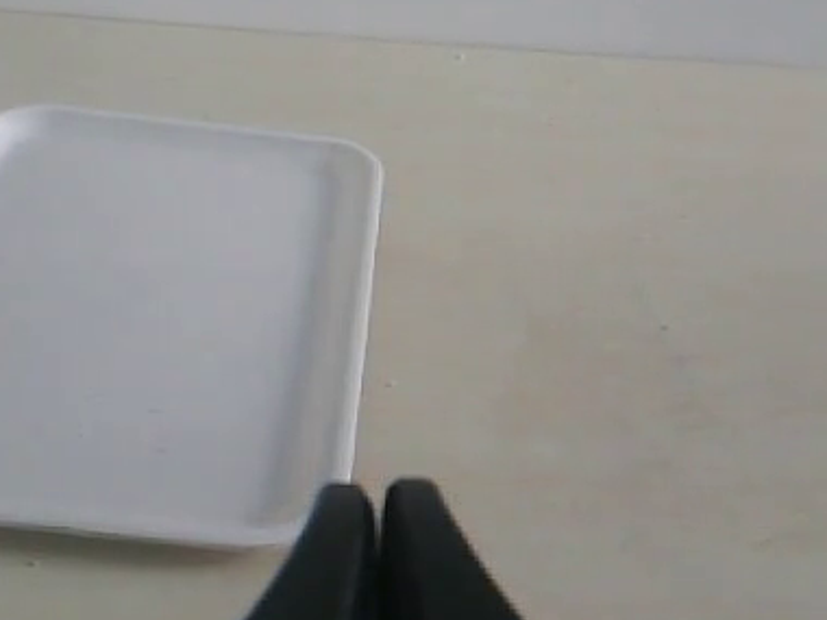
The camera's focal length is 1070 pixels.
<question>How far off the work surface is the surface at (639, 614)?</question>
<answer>approx. 0.0 centimeters</answer>
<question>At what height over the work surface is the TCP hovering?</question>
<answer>approx. 17.3 centimeters</answer>
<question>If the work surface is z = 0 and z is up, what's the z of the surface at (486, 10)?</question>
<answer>approx. 2.3 centimeters</answer>
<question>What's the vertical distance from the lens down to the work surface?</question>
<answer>approx. 26.8 centimeters</answer>
